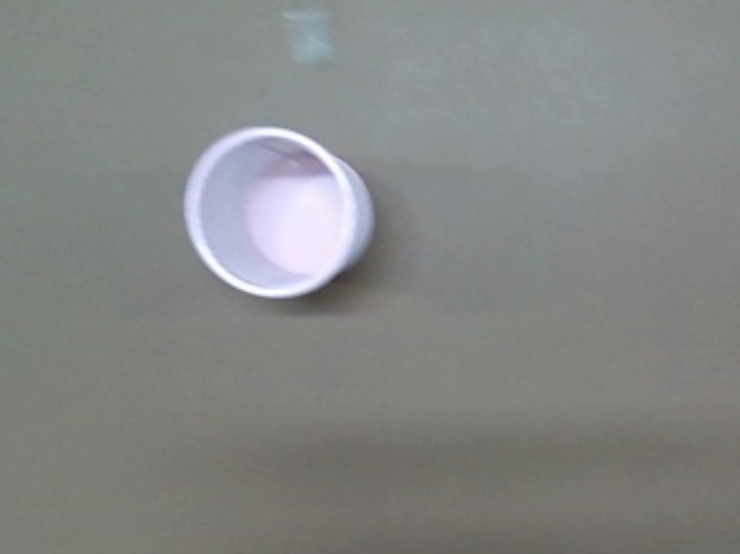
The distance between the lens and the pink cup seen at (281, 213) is 58 cm.
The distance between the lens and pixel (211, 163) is 52 cm.
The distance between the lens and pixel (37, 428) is 62 cm.
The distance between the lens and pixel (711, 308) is 55 cm.
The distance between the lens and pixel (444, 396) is 58 cm.
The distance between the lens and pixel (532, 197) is 56 cm.
